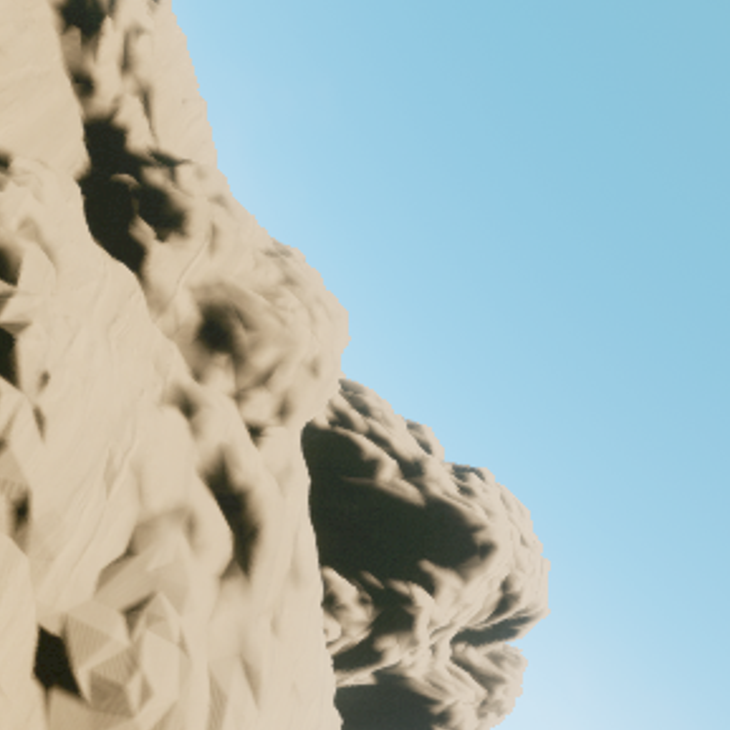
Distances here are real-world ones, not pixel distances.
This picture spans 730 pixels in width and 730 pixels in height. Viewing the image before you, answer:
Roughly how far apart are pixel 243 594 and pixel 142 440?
5050mm

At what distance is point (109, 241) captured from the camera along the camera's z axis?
27713 millimetres

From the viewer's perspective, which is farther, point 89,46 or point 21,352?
point 89,46

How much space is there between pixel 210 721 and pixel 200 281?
16202mm

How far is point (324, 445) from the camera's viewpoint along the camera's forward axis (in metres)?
42.3

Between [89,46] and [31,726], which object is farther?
[89,46]

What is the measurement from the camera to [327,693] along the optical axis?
2566 cm

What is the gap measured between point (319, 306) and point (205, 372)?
8.26 m

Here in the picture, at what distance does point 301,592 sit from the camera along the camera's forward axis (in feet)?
77.3

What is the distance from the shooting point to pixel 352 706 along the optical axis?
48.0m

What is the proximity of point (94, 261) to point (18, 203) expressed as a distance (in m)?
2.91

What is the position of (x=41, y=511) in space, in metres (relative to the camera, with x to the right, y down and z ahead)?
(-7.25, 3.27, 16.92)

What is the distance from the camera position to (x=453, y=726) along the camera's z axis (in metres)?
49.7

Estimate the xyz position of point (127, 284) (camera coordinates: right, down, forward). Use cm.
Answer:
(-795, -260, 2588)

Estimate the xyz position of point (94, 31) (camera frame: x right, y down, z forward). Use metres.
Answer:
(-10.98, -13.19, 31.81)

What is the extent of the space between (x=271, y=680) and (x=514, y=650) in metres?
43.2

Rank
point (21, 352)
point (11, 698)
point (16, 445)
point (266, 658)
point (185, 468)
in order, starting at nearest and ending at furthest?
1. point (11, 698)
2. point (16, 445)
3. point (21, 352)
4. point (266, 658)
5. point (185, 468)

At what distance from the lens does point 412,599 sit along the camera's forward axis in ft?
135

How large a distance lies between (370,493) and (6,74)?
85.6ft

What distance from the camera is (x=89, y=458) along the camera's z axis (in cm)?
1868

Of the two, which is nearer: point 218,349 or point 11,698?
point 11,698

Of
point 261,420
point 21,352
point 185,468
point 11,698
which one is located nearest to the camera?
point 11,698

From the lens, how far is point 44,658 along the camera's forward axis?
16154 mm
